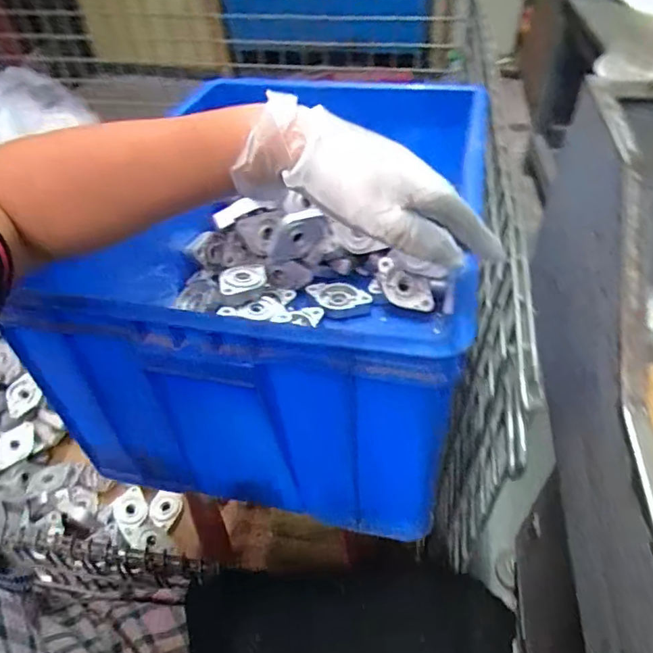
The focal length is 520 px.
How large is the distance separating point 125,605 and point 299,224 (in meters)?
0.524

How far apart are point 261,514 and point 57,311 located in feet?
2.537

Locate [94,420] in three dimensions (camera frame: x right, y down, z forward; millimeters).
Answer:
(-241, 98, 549)

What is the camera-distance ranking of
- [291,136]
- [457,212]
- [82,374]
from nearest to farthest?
[291,136] < [457,212] < [82,374]

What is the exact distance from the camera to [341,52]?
117.3cm

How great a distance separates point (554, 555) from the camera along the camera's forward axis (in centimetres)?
88.2

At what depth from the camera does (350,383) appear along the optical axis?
397mm

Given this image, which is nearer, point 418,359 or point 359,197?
point 359,197

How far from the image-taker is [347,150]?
31.4cm

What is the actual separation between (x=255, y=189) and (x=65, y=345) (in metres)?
0.239

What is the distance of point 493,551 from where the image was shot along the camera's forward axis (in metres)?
1.111

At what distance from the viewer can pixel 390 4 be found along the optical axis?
1073 millimetres

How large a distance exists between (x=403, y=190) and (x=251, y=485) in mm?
368

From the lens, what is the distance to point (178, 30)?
1148 mm

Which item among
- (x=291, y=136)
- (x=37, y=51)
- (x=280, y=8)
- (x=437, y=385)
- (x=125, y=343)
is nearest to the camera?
(x=291, y=136)

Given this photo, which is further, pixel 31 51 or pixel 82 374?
pixel 31 51

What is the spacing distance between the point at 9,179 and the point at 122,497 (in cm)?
89.4

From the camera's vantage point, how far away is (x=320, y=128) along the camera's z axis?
32.0 cm

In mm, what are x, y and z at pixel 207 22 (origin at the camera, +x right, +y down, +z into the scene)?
(-257, -659, 1126)

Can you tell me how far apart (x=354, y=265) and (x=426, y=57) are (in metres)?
0.616

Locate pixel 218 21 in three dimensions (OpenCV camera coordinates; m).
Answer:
(-0.234, -0.664, 1.131)

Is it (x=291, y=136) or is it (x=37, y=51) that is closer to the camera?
(x=291, y=136)

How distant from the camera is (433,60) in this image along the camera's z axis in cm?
118.0
